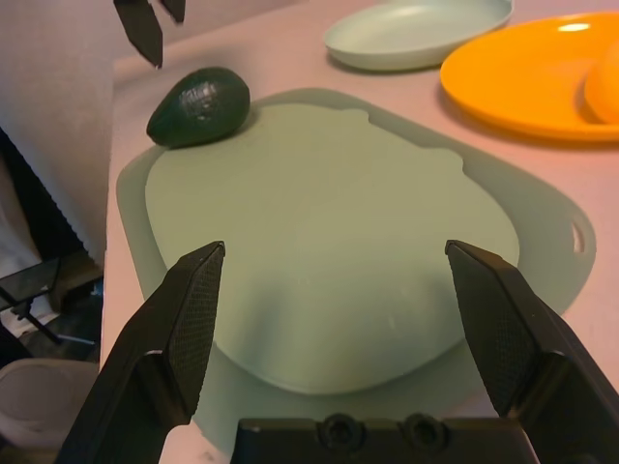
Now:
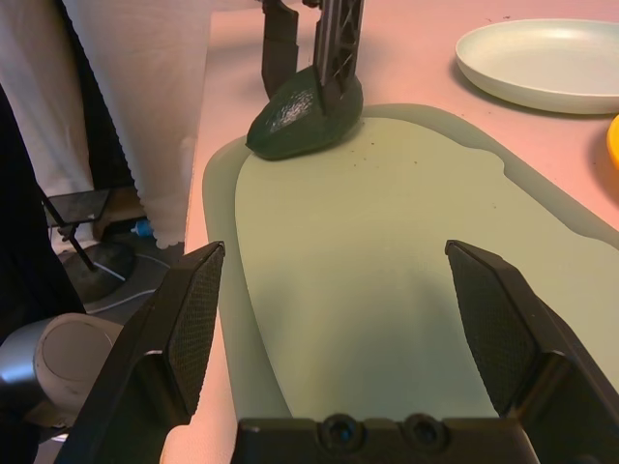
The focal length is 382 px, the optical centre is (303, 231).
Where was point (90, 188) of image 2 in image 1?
[38, 260]
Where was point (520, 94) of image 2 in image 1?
[379, 60]
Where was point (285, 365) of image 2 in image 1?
hidden
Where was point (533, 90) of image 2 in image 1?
[387, 54]
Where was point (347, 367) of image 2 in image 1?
[246, 289]
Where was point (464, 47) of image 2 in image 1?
[332, 37]
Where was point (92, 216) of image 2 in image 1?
[45, 287]
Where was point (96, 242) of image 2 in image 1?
[56, 314]
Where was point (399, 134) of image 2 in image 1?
[284, 114]
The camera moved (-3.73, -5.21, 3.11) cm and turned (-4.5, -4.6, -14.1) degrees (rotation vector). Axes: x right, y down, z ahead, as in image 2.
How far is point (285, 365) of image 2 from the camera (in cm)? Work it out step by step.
Match in image 1: hidden, so can't triangulate
Depth ~ 17.2 cm
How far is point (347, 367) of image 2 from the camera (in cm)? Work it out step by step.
Match in image 1: (246, 289)
Lens distortion: small
Corrected for the turn = (246, 289) rotated by (4.5, 4.6, 14.1) degrees = (269, 247)
Parallax in y = 247 - 367 = -120 px
Pixels from centre = 247 - 231 = 16 px
Depth = (focal length * move down - pixels from centre * move ahead) / parallax = (382 * (-5.21) - 16 * 3.11) / (-120) = (-1990.22 - 49.76) / (-120) = -2039.98 / (-120) = 17.0 cm
